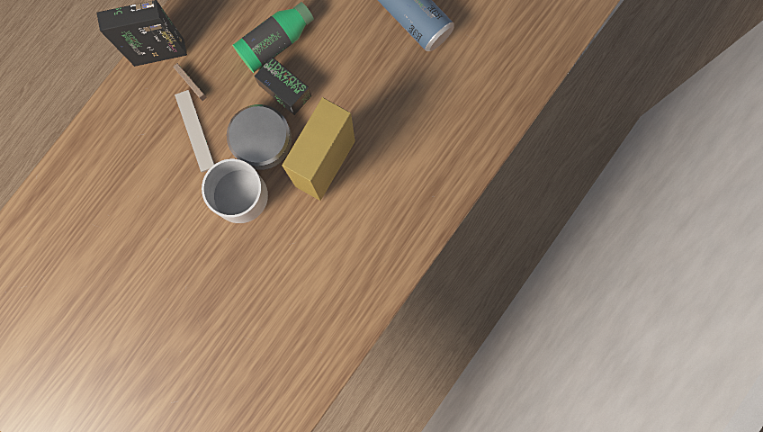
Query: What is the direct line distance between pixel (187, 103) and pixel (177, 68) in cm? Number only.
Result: 4.9
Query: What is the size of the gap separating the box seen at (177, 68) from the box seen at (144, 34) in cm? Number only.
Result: 1.5
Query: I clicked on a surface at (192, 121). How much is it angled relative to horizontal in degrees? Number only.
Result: 0
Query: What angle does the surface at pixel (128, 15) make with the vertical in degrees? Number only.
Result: 90
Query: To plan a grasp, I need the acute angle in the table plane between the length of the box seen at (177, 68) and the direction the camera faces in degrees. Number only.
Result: 41
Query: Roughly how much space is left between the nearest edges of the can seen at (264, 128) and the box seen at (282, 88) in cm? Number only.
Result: 1.4
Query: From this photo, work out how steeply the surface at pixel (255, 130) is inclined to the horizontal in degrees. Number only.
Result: 0
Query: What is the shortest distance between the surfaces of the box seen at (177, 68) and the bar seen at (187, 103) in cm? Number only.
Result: 0.5
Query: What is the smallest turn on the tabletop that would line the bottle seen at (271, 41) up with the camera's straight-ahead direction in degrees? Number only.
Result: 51
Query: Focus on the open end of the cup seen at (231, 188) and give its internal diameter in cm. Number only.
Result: 7.1
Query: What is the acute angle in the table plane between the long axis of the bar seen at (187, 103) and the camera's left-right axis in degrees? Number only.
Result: 70
